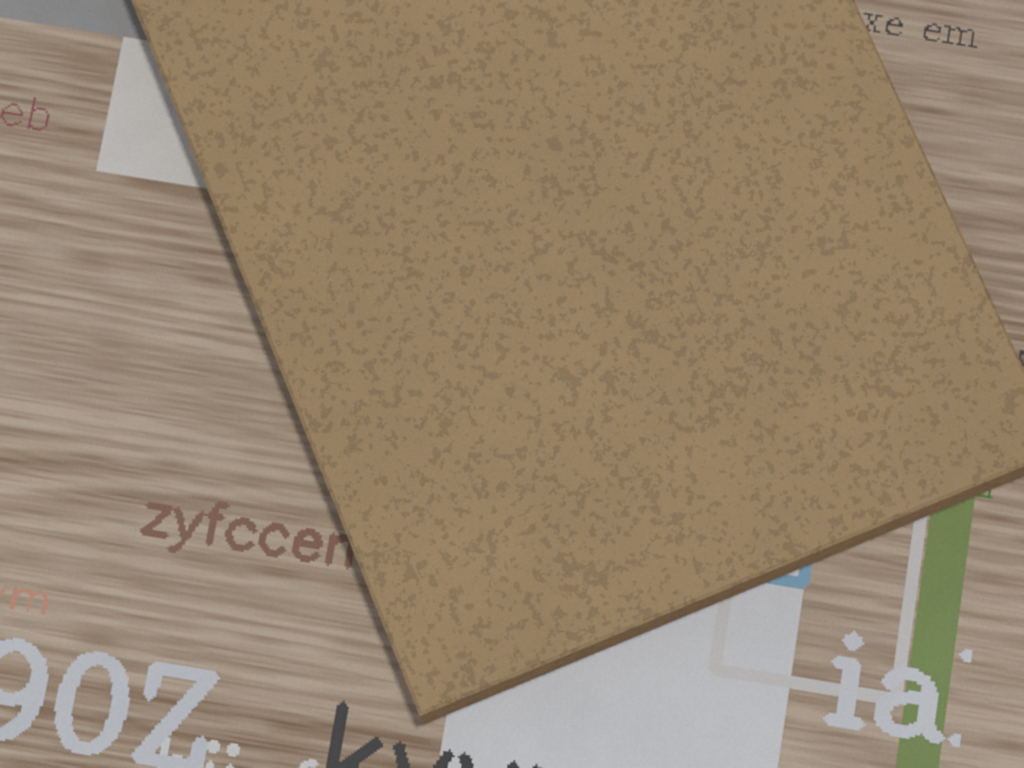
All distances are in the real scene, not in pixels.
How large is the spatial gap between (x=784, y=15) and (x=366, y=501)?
0.140 m

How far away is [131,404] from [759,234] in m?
0.145

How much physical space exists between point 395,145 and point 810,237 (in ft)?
0.301

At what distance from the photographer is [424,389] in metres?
0.555

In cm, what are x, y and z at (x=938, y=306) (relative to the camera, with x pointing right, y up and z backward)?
(9.1, 1.7, -55.7)

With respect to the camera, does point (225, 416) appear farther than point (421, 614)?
Yes

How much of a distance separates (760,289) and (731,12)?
0.205ft

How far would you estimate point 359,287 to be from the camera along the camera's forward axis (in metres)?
0.559

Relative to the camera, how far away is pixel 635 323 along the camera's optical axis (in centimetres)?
55.7

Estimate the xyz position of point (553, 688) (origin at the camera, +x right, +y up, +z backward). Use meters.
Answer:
(0.009, -0.066, -0.569)

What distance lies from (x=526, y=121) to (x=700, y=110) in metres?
0.038

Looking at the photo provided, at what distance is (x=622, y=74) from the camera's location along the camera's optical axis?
56.8 centimetres

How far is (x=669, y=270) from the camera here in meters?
0.559

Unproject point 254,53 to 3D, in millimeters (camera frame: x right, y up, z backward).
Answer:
(-56, 72, -569)

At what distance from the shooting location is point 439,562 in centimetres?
54.8

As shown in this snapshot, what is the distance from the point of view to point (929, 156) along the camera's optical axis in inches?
23.30

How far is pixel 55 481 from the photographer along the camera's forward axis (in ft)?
1.900

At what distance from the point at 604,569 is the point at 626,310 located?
56 mm

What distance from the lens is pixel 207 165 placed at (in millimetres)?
565
